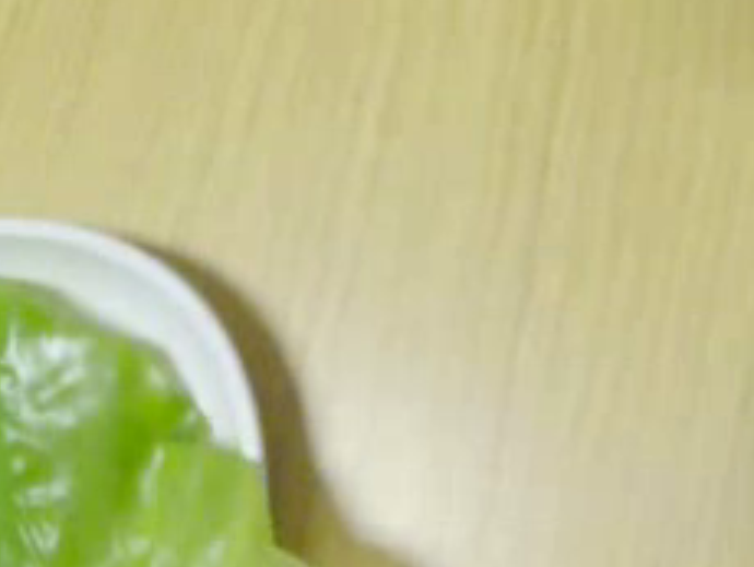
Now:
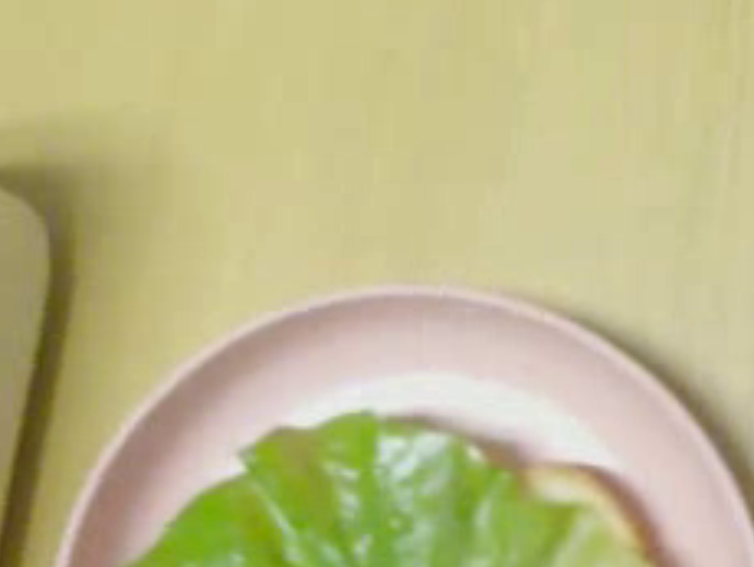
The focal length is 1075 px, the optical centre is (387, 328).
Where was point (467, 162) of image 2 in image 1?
out of view
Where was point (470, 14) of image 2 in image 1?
out of view
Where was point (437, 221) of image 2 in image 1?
out of view
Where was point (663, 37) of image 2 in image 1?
out of view
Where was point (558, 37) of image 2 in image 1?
out of view
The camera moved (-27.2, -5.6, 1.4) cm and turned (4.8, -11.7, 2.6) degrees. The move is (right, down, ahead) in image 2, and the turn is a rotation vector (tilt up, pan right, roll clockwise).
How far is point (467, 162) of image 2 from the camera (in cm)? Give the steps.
In image 1: out of view, so can't triangulate
Depth by eye ≈ 32.9 cm
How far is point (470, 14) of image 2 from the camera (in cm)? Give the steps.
In image 1: out of view, so can't triangulate
Depth by eye ≈ 34.6 cm
